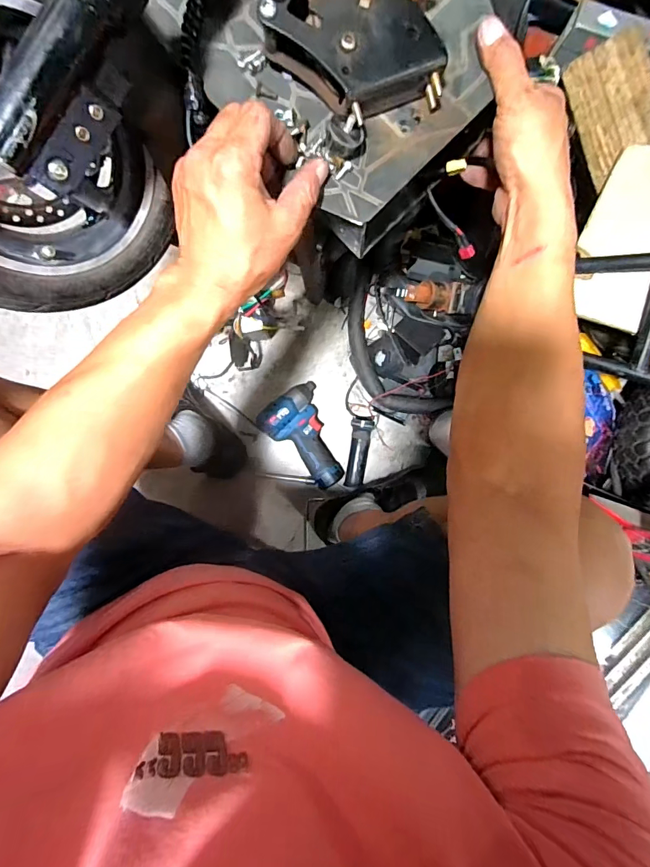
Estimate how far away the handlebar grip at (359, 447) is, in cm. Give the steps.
Edge pixels: (364, 416), (354, 488)
True size ≈ 13.8 cm
Size in the image = √((364 − 354)² + (488 − 416)²) = 73 px
Focal length ≈ 430 px
Depth = focal length × true size / size in the image = 430 × 13.8 / 73 = 81.3 cm
